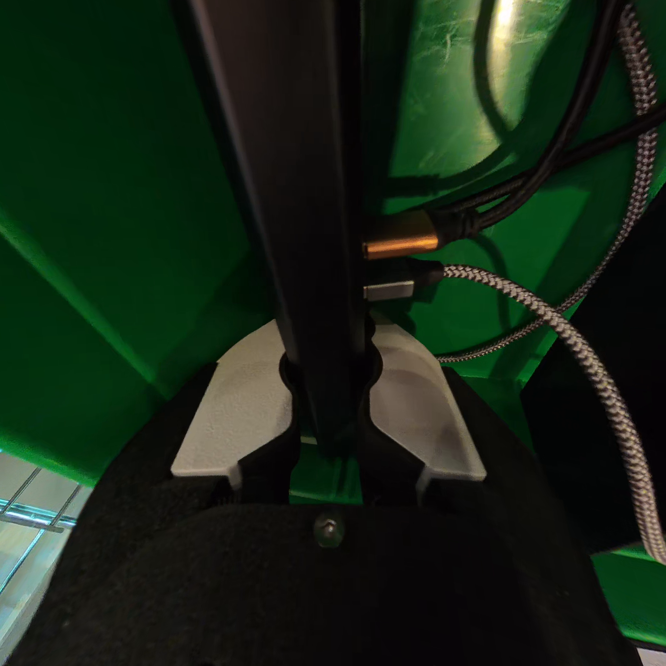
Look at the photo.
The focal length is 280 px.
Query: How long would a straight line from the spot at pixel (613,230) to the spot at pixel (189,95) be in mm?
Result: 140
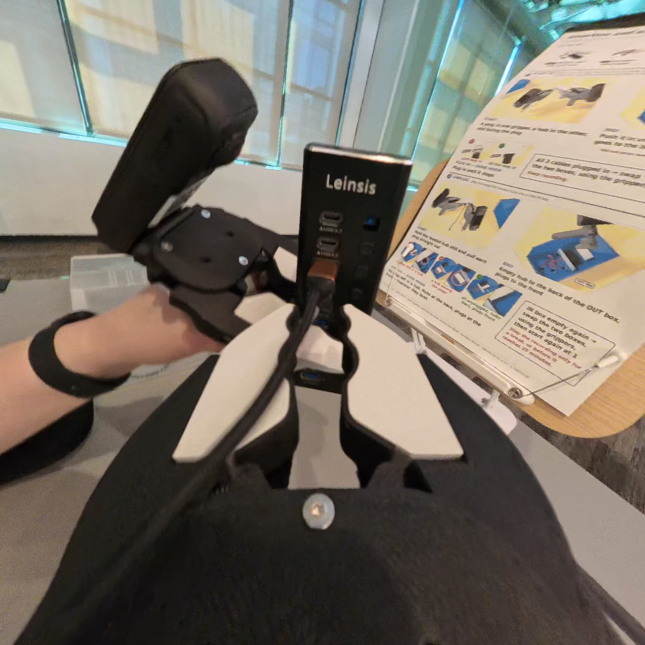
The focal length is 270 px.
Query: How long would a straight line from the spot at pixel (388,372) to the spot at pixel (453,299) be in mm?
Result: 311
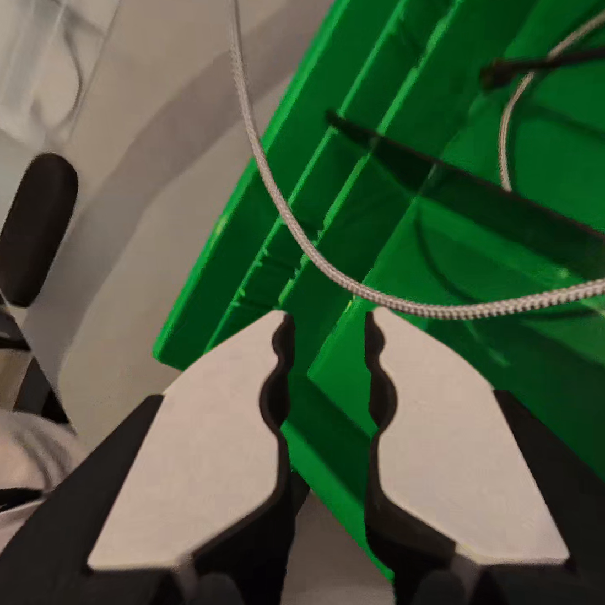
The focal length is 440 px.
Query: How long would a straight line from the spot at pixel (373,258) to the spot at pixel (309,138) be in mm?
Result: 86
